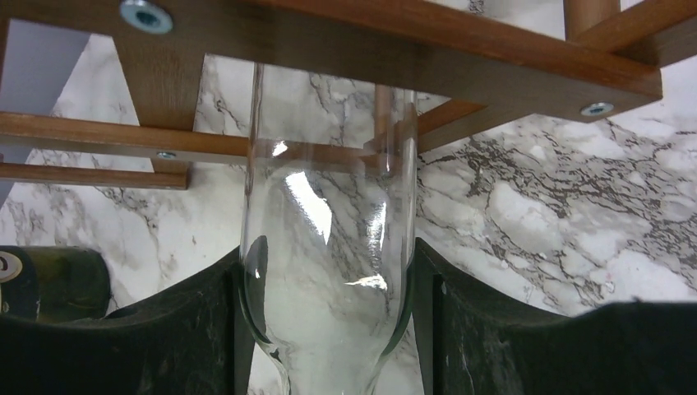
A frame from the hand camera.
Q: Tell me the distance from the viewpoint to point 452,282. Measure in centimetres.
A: around 9.3 centimetres
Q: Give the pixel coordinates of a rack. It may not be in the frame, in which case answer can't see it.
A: 461,50
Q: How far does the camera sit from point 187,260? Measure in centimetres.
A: around 24.6 centimetres
